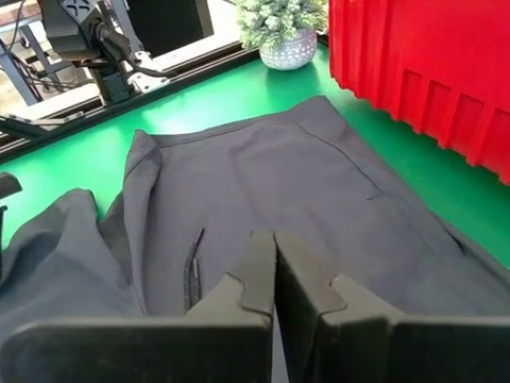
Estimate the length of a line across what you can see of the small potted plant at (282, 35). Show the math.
Real size ≈ 11.2 cm
Edges: (241, 35), (315, 35)
Apparent size = 315 - 241 = 74 px
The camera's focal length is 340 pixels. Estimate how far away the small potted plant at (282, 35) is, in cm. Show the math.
Distance = focal length * real size / apparent size = 340 * 11.2 / 74 = 51.5 cm
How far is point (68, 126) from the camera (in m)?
0.538
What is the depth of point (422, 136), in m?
0.398
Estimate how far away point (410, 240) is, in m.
0.295
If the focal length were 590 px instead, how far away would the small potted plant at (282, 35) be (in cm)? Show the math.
Distance = focal length * real size / apparent size = 590 * 11.2 / 74 = 89.3 cm
